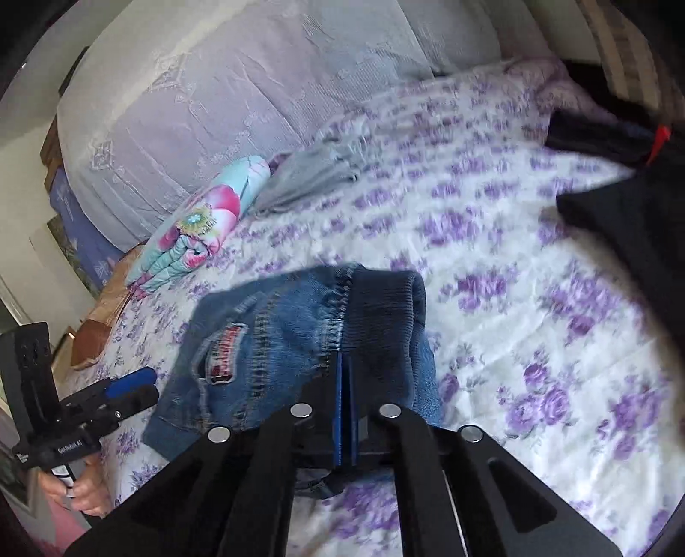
The z-distance from the camera to point [278, 264] is 36.3 cm.
The camera is separated from point [299, 282] by 16.0 cm.
Point [456, 387] has a depth from the camera of 13.8 cm.
